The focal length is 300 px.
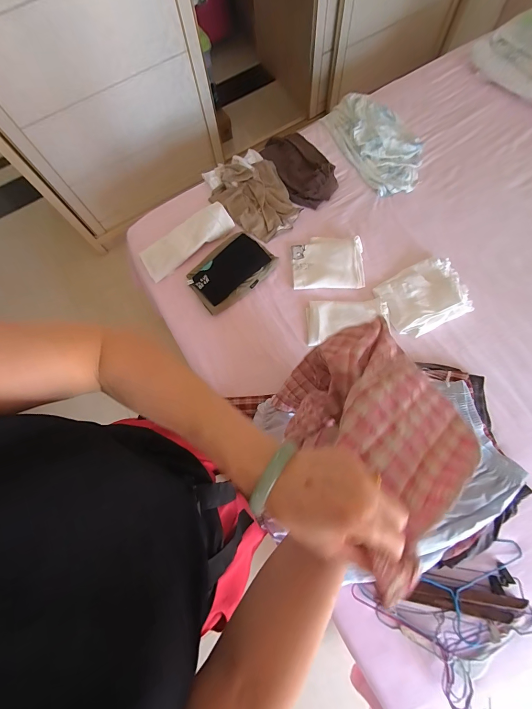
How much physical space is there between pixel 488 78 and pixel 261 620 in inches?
72.71

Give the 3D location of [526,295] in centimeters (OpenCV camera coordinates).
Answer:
(84.1, -18.9, 95.6)

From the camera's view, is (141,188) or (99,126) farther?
(141,188)

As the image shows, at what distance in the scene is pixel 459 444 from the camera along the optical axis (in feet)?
1.178

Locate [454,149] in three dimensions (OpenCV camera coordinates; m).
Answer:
(0.725, -0.792, 1.141)

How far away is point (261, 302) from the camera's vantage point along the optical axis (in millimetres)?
993

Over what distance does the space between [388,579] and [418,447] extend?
15.0 centimetres

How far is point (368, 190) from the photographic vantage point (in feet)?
3.598

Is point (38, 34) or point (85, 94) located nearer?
point (38, 34)

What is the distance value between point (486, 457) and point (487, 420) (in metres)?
0.105

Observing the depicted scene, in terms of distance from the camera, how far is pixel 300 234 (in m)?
1.047

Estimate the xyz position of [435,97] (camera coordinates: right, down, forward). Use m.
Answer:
(0.710, -1.076, 1.240)

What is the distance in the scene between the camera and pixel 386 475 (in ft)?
0.943

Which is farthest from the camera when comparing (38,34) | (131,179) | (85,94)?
(131,179)

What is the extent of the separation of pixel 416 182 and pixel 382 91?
526mm

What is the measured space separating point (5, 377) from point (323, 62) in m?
2.044

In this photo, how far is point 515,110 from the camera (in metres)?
1.142

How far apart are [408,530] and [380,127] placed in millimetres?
1373

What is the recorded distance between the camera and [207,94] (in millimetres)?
1298

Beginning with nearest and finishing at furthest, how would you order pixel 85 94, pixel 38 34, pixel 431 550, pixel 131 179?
pixel 431 550
pixel 38 34
pixel 85 94
pixel 131 179

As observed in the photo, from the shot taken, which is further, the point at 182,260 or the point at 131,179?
the point at 131,179

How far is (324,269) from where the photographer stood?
0.991 metres

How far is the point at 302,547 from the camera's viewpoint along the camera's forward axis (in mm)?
310
